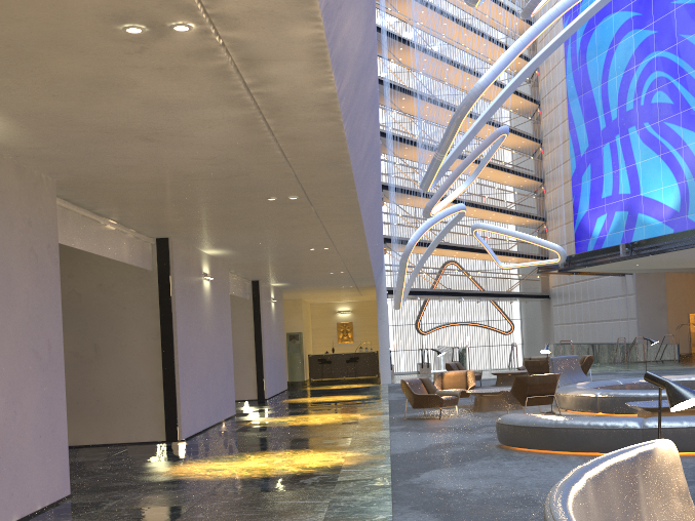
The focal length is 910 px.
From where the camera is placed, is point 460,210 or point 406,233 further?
point 406,233

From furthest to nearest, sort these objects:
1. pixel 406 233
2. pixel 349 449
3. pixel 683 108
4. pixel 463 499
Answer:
pixel 406 233 → pixel 683 108 → pixel 349 449 → pixel 463 499

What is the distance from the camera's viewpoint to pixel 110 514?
8.64 m

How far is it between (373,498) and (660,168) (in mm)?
29092

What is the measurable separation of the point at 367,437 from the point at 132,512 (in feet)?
19.8

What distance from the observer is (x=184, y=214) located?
13.2 m

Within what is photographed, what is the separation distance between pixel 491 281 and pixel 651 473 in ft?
163

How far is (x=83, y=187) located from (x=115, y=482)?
348 centimetres

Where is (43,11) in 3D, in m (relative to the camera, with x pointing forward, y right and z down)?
(5.34, -1.70, -1.39)

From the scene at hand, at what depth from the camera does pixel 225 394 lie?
19539 millimetres

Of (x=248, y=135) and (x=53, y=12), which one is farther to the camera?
(x=248, y=135)

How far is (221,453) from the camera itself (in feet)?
43.1

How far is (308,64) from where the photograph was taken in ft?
21.2

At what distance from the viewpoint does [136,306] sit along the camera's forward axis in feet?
51.0

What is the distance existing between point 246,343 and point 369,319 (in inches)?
676

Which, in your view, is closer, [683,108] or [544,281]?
[683,108]

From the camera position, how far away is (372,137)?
11.1 meters

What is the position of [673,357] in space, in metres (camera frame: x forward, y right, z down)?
(39.22, 14.42, 4.26)

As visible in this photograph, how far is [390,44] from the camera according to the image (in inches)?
1866

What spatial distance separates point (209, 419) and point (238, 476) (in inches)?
282

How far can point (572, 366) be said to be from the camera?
18.8m

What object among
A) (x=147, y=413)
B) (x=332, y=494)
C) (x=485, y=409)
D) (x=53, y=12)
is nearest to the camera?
(x=53, y=12)

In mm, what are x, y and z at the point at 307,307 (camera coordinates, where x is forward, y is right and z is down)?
(41406, -1800, 2132)
